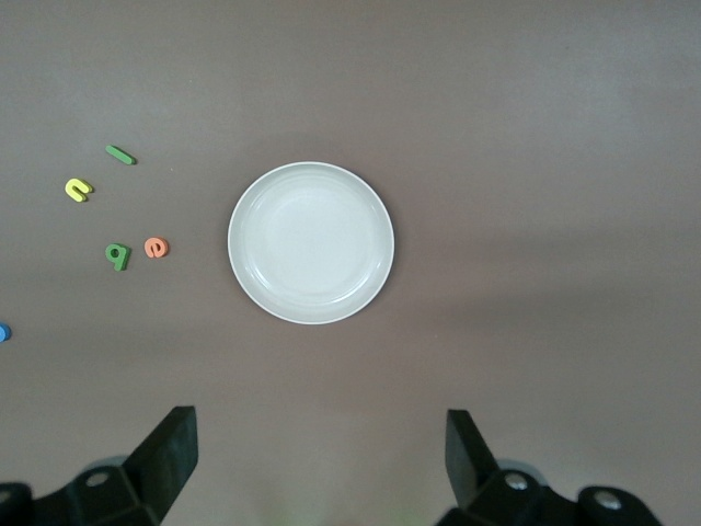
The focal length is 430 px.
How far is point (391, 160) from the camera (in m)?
0.51
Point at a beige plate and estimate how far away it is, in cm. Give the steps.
Pixel: (311, 241)
Endpoints: (227, 243), (394, 243)
Size in pixels = 394 - 227 = 167 px
Physical size: about 20.0 cm
Depth = focal length * physical size / size in pixels = 430 * 20.0 / 167 = 51.5 cm
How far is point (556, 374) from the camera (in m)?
0.57
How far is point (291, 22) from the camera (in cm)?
46.8
